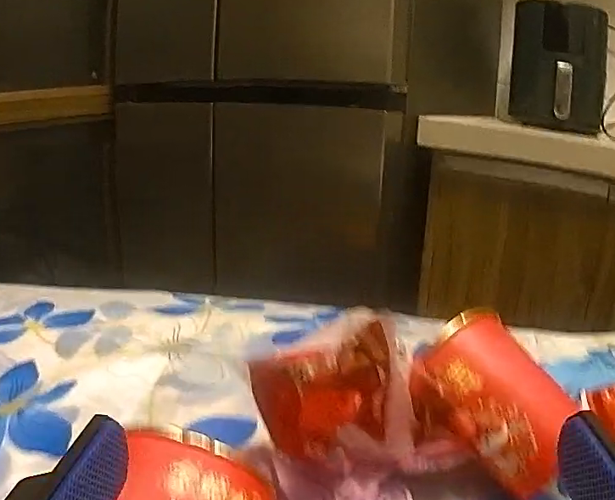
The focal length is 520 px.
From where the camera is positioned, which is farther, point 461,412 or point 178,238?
point 178,238

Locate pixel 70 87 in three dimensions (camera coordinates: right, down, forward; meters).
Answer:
(-0.559, -0.386, 1.105)

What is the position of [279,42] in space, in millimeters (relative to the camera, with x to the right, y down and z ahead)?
(-52, -357, 857)

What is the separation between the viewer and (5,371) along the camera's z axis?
1.024 ft

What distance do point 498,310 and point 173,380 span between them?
2.328ft

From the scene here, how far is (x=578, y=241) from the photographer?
78.5cm

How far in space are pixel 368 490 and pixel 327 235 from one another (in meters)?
0.704

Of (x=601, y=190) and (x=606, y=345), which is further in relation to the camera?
(x=601, y=190)

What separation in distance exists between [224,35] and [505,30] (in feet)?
2.578

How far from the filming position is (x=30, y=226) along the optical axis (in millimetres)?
1108

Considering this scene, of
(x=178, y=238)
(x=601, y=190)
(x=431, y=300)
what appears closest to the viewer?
(x=601, y=190)

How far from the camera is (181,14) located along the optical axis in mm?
967

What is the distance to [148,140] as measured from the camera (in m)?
1.092

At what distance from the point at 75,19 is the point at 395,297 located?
1.014m

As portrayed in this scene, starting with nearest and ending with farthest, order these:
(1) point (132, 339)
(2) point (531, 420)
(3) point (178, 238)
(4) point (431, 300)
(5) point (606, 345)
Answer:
(2) point (531, 420) → (1) point (132, 339) → (5) point (606, 345) → (4) point (431, 300) → (3) point (178, 238)

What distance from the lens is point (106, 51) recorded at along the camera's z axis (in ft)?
3.863

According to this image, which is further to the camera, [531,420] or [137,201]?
[137,201]

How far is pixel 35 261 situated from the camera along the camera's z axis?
1.129 metres

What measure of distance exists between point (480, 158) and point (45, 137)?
947mm

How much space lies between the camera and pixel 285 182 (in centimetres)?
91.7

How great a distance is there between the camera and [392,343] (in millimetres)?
202

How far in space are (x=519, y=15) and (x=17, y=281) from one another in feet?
4.298

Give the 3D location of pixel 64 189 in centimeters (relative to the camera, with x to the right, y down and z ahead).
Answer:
(-59.7, -15.2, 118.4)
